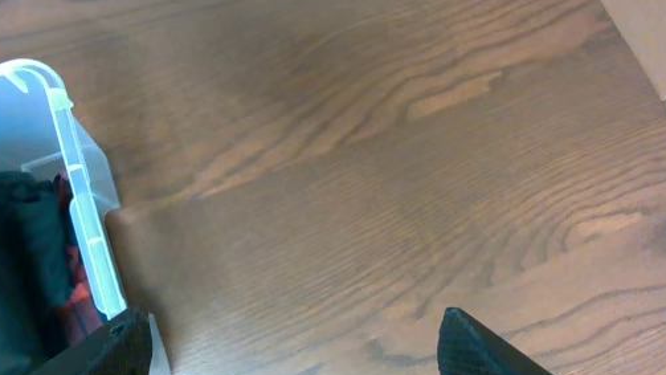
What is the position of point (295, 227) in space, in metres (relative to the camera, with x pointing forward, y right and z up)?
(0.411, -0.036, -0.038)

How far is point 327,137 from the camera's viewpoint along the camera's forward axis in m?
0.436

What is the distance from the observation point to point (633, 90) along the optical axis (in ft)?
1.639

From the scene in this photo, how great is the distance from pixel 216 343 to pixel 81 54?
32.0 cm

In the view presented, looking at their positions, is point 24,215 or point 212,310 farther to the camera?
point 212,310

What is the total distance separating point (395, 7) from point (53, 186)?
38.8 cm

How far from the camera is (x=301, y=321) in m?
0.394

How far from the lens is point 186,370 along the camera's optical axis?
0.371 metres

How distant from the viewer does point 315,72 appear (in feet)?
1.476

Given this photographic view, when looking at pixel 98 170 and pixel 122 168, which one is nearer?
pixel 98 170

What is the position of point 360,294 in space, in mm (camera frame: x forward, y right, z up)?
(406, 25, -100)

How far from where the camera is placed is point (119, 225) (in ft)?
1.272

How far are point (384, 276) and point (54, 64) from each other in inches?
15.46

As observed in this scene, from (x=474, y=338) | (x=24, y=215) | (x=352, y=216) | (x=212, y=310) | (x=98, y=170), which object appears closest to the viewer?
(x=474, y=338)

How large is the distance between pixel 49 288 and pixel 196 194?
148 mm

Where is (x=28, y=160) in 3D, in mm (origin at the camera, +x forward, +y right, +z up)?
(376, -285, 25)

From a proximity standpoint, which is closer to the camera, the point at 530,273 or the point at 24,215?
the point at 24,215

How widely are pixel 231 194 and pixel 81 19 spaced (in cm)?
24.8

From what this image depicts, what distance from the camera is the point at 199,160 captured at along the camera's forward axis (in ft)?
1.350

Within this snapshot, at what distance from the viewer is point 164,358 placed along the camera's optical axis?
1.193 ft

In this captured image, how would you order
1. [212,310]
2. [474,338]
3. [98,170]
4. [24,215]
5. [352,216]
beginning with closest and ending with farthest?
[474,338]
[24,215]
[98,170]
[212,310]
[352,216]

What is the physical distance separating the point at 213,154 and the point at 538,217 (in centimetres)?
33.0

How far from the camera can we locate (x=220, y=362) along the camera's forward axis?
376mm
